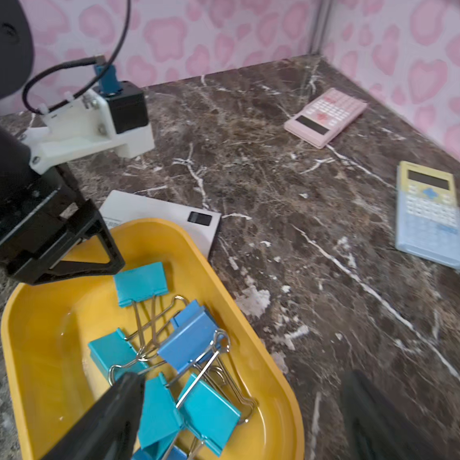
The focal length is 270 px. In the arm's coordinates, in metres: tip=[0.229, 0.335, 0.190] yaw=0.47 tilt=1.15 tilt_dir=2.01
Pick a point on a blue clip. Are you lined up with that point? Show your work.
Blue clip: at (142, 283)
Going straight down, the gripper lands at: (227, 432)
Offset right in the image ≈ -0.092 m
Offset up in the image ≈ 0.121 m
Image right, in the arm's axes = (cos(yaw), sin(yaw)) = (cos(0.47), sin(0.47)) = (0.892, 0.453)
Image up, in the arm's axes = (-sin(yaw), cos(yaw)) = (-0.453, 0.892)
Move = offset right · image right + offset up · image up = -0.092 · (0.892, 0.453) + 0.121 · (-0.453, 0.892) = (-0.137, 0.066) m
Goal = tip + move = (0.229, 0.335) + (-0.137, 0.066) = (0.092, 0.401) m
Distance to move = √((-0.137)² + 0.066²) = 0.152 m
Lined up (within 0.02 m)? 0.152 ≥ 0.02, so no
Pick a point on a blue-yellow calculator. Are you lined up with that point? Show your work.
Blue-yellow calculator: at (429, 221)
Going straight down, the gripper lands at: (227, 432)
Offset right in the image ≈ 0.264 m
Offset up in the image ≈ 0.219 m
Image right, in the arm's axes = (cos(yaw), sin(yaw)) = (cos(0.47), sin(0.47)) = (0.892, 0.453)
Image up, in the arm's axes = (-sin(yaw), cos(yaw)) = (-0.453, 0.892)
Move = offset right · image right + offset up · image up = 0.264 · (0.892, 0.453) + 0.219 · (-0.453, 0.892) = (0.136, 0.315) m
Goal = tip + move = (0.229, 0.335) + (0.136, 0.315) = (0.365, 0.650) m
Distance to move = √(0.136² + 0.315²) = 0.343 m
Lined up (within 0.02 m)? 0.343 ≥ 0.02, so no
